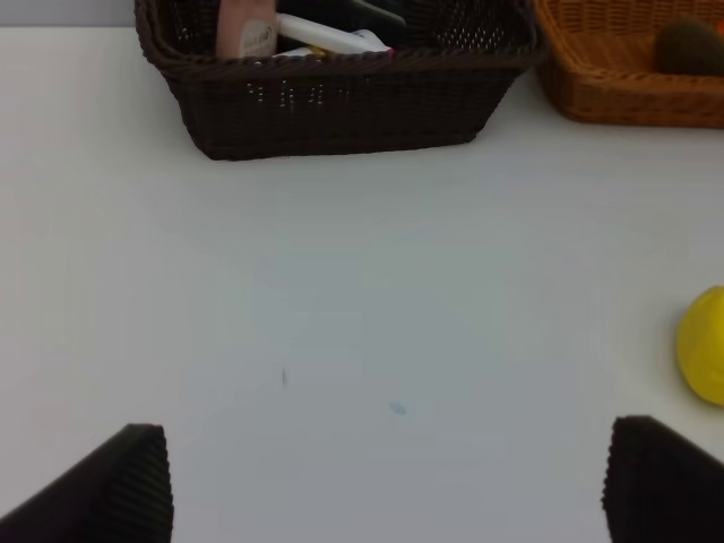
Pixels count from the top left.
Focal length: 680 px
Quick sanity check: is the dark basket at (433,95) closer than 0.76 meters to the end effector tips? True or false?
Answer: true
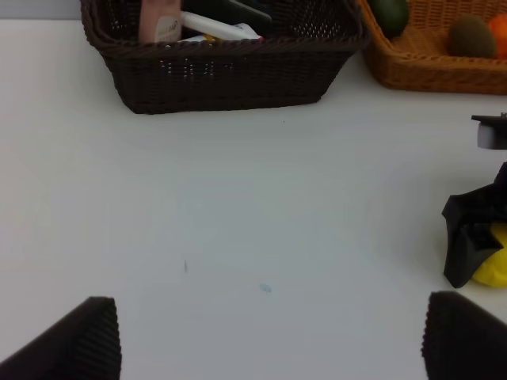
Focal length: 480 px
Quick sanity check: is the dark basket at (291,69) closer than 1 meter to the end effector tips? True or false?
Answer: true
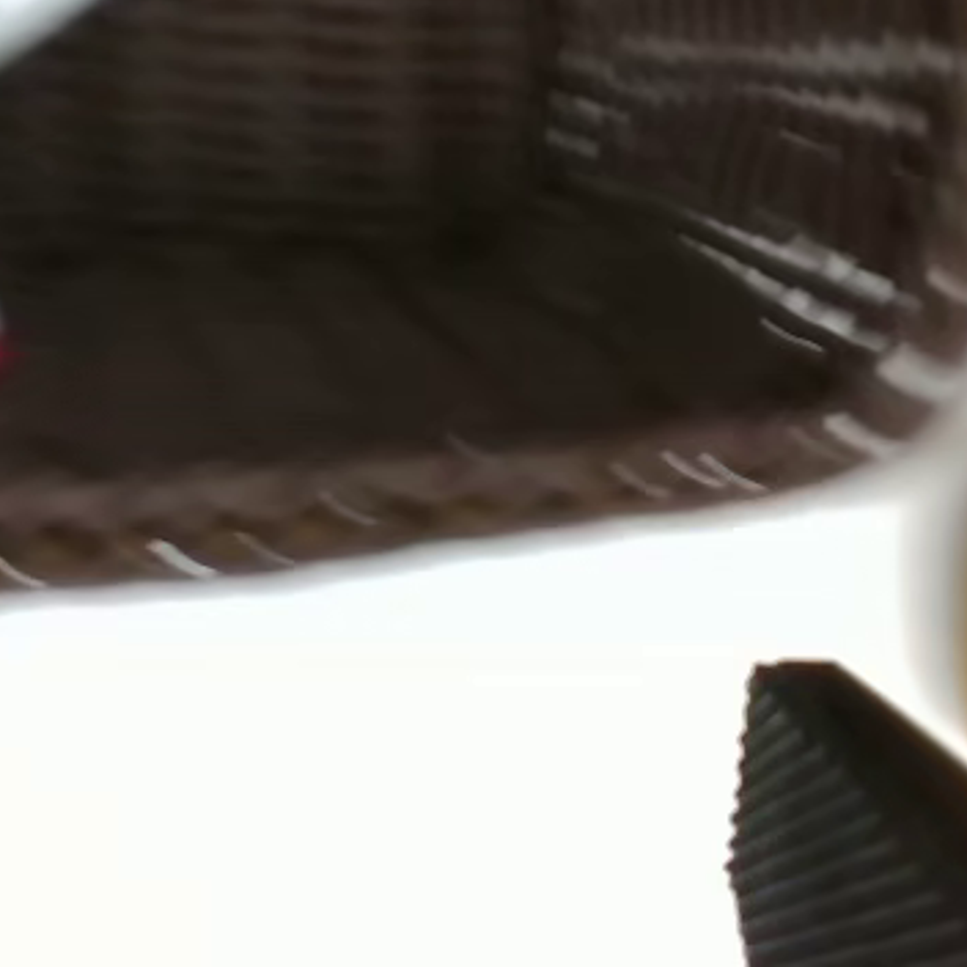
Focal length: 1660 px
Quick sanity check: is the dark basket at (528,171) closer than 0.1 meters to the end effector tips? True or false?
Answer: false
